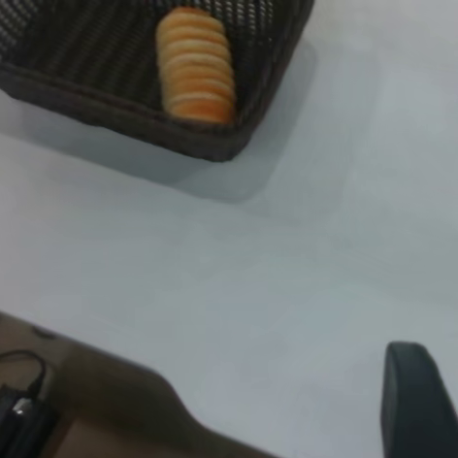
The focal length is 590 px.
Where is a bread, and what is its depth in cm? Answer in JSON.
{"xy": [195, 68], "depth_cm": 49.2}
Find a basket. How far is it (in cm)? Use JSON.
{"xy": [77, 58], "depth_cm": 57.0}
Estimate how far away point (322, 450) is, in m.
0.426
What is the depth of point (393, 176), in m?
0.520
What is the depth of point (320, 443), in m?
0.428
